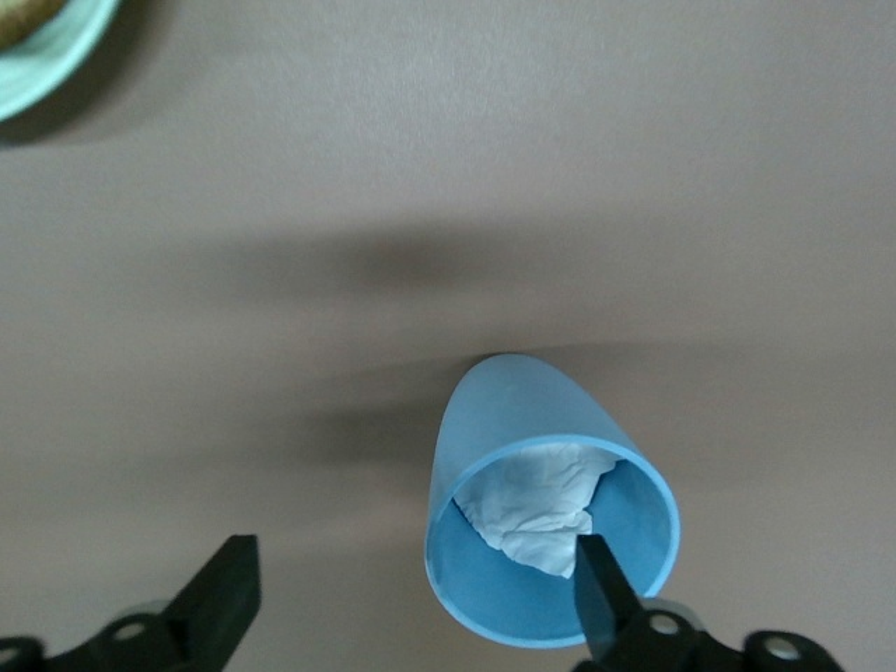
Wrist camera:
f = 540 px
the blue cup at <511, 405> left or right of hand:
right
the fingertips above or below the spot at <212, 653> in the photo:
above
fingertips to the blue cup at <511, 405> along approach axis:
0.024 m
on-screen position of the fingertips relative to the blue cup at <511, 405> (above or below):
below
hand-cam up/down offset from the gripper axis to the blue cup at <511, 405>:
up: 0.039 m
